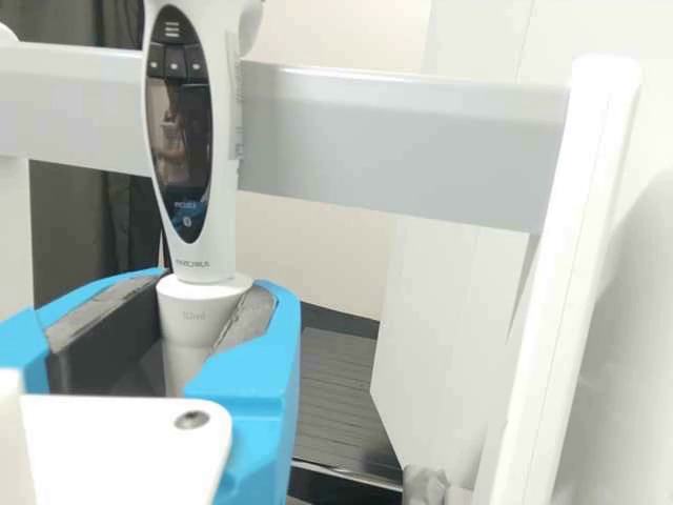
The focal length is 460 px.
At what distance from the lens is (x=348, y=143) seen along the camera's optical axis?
17.3 cm

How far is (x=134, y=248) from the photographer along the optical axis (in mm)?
1189

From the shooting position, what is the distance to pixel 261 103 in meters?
0.179

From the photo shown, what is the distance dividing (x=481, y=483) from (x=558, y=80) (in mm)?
193

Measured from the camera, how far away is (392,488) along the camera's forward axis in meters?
0.464

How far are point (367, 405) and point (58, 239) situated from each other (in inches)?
32.18

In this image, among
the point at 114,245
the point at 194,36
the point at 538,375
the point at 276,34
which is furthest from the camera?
the point at 114,245

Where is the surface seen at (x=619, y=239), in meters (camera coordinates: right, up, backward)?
(0.121, 0.006, -0.200)

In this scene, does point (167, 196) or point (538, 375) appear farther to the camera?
point (538, 375)

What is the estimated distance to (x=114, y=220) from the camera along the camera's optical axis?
112.7 centimetres

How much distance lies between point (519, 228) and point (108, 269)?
46.38 inches

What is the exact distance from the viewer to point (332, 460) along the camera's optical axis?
48.2 cm

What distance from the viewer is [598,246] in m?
0.154

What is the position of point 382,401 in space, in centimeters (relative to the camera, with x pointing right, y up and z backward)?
(4.3, -15.6, -47.9)

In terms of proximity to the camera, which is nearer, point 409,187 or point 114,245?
point 409,187

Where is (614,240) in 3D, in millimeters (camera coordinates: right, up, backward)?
(120, 5, -203)

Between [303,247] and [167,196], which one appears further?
[303,247]

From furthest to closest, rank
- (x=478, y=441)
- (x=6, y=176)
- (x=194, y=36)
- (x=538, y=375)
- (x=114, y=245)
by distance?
(x=114, y=245), (x=478, y=441), (x=6, y=176), (x=538, y=375), (x=194, y=36)

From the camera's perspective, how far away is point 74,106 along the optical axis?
202 mm

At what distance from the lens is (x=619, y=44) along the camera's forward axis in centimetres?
19.9

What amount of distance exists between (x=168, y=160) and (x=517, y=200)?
4.58 inches

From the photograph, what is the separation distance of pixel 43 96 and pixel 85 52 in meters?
0.028

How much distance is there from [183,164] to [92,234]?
3.653 ft
